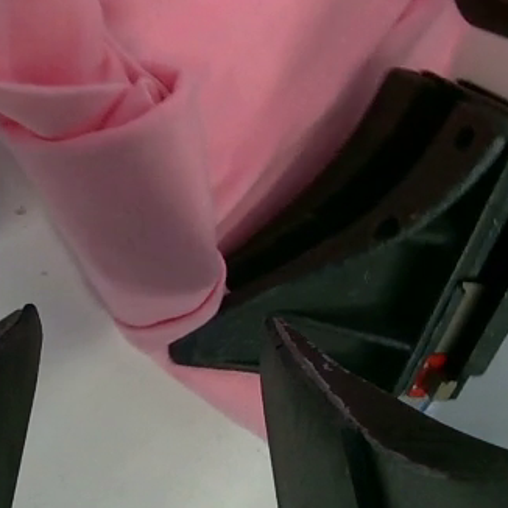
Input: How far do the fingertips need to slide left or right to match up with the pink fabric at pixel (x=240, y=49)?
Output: 1.0 inches to the right
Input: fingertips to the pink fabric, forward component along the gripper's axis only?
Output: 3.7 inches
